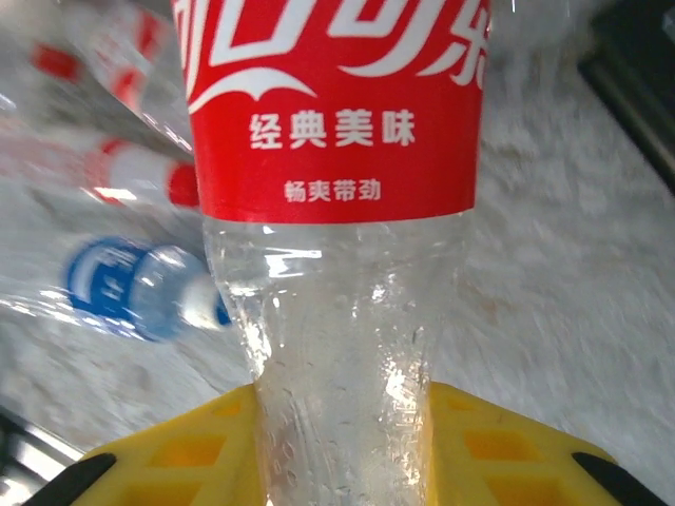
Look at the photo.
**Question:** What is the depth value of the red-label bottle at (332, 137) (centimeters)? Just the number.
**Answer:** 6.2

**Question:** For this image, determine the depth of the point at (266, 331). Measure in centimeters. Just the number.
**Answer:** 7.5

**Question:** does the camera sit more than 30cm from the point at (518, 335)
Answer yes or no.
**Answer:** No

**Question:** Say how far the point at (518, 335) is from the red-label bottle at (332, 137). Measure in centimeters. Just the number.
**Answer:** 17.9

